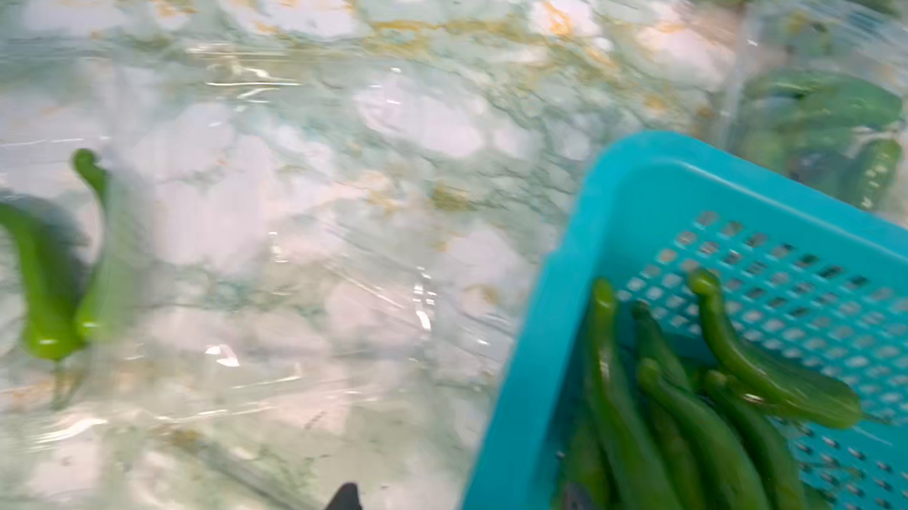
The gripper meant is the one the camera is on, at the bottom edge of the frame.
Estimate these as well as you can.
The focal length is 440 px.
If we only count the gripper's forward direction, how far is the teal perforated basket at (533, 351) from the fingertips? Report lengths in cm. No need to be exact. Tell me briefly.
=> 5cm along the approach axis.
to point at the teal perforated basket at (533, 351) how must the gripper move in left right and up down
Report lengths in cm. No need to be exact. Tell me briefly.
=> Just 3cm to the right and 0cm up.
